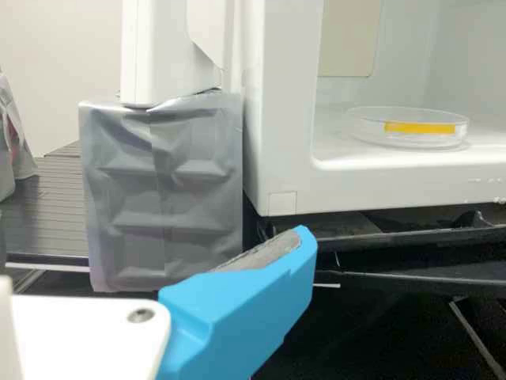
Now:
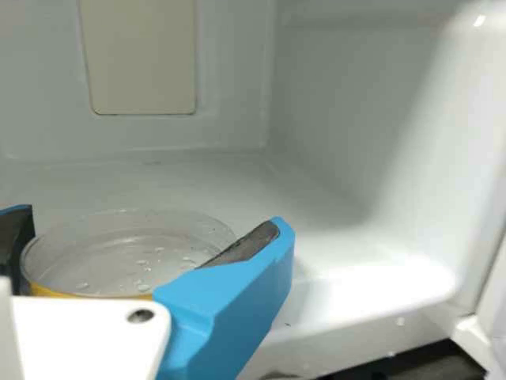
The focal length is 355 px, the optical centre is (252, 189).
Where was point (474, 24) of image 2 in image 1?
out of view
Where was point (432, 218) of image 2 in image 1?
out of view
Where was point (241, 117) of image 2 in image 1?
[405, 79]
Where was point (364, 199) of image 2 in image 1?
out of view
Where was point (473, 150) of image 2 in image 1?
out of view
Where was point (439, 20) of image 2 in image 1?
out of view
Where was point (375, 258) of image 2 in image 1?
out of view
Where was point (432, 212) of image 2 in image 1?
out of view
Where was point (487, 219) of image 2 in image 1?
out of view
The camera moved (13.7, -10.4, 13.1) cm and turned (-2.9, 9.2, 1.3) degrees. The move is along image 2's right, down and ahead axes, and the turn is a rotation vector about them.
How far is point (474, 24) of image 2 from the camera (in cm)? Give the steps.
Match in image 1: out of view, so can't triangulate
Depth ~ 17.0 cm
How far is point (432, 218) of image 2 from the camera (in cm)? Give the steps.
Match in image 1: out of view, so can't triangulate
Depth ~ 20.1 cm
